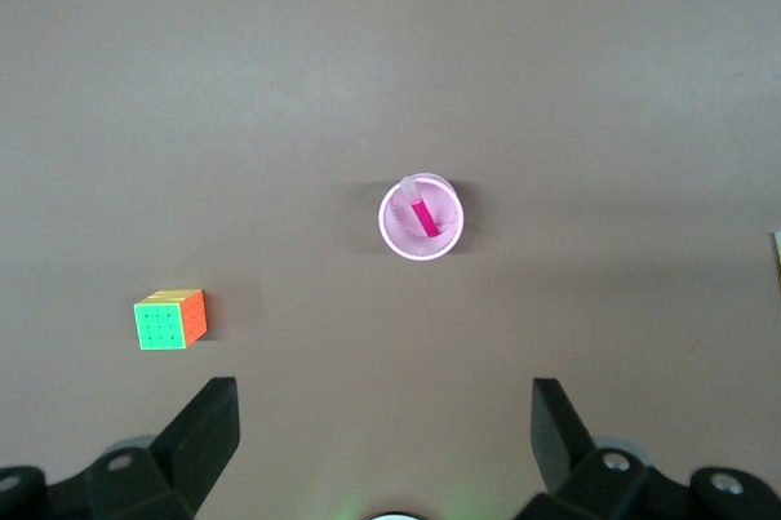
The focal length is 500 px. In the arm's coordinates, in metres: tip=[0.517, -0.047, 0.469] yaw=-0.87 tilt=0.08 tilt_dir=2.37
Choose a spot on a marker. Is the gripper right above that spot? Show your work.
Marker: at (421, 212)
Where the gripper would land: (438, 240)
Offset right in the image ≈ -0.018 m
Offset up in the image ≈ 0.033 m
Image right, in the arm's axes = (cos(yaw), sin(yaw)) = (cos(-0.87), sin(-0.87)) = (0.645, -0.764)
Image up, in the arm's axes = (-sin(yaw), cos(yaw)) = (0.764, 0.645)
Move = offset right × image right + offset up × image up = -0.018 × (0.645, -0.764) + 0.033 × (0.764, 0.645) = (0.014, 0.035) m
Target = tip + move = (0.517, -0.047) + (0.014, 0.035) = (0.531, -0.012) m
Distance to move = √(0.014² + 0.035²) = 0.038 m
Lined up (within 0.02 m)? 0.038 ≥ 0.02, so no
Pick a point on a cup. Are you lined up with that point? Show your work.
Cup: at (391, 235)
Where the gripper would land: (438, 240)
Offset right in the image ≈ -0.051 m
Offset up in the image ≈ 0.008 m
Image right, in the arm's axes = (cos(yaw), sin(yaw)) = (cos(-0.87), sin(-0.87)) = (0.645, -0.764)
Image up, in the arm's axes = (-sin(yaw), cos(yaw)) = (0.764, 0.645)
Move = offset right × image right + offset up × image up = -0.051 × (0.645, -0.764) + 0.008 × (0.764, 0.645) = (-0.027, 0.044) m
Target = tip + move = (0.517, -0.047) + (-0.027, 0.044) = (0.490, -0.003) m
Distance to move = √((-0.027)² + 0.044²) = 0.052 m
Lined up (within 0.02 m)? 0.052 ≥ 0.02, so no
